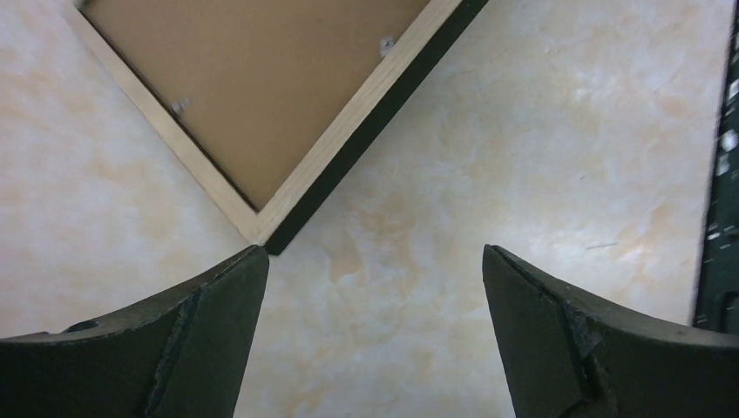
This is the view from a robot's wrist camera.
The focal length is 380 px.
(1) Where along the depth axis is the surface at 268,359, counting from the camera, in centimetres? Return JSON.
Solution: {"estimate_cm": 30.2}
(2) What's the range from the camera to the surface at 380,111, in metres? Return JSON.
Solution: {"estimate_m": 0.197}
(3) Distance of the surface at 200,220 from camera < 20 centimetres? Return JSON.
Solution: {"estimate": false}
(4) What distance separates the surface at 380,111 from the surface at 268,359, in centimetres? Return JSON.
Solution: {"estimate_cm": 22.0}
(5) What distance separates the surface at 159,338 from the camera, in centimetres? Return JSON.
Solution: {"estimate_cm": 7.6}
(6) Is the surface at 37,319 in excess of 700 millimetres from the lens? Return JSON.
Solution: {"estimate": false}
